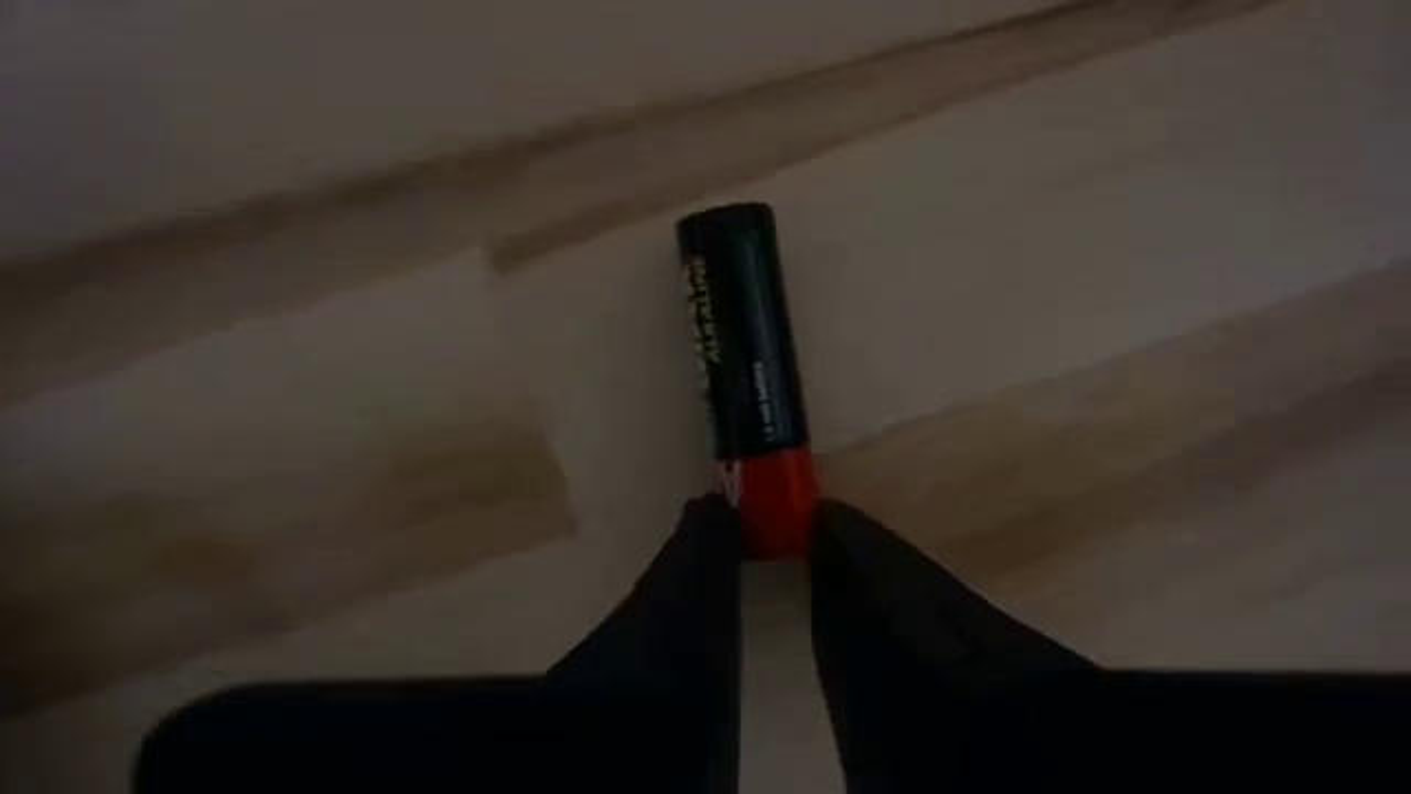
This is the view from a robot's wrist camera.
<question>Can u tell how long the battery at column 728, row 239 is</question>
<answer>4.8 centimetres.</answer>
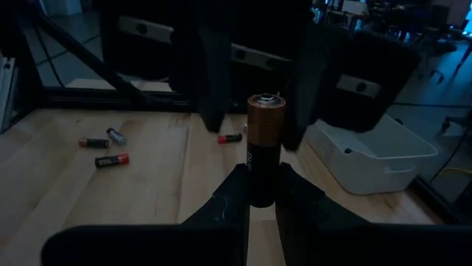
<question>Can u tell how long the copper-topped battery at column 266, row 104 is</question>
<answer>2.1 centimetres.</answer>
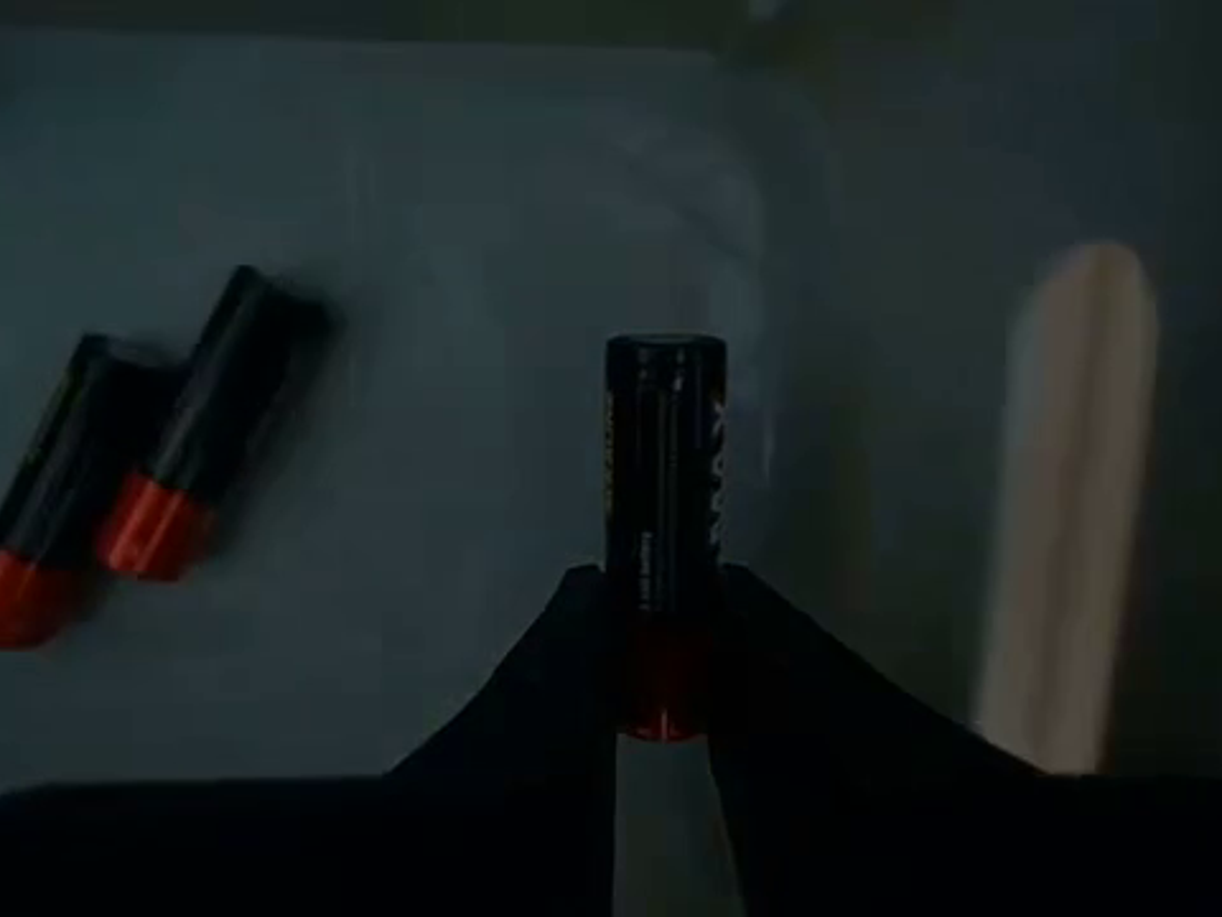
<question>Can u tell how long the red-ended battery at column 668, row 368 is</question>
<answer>4.7 centimetres.</answer>
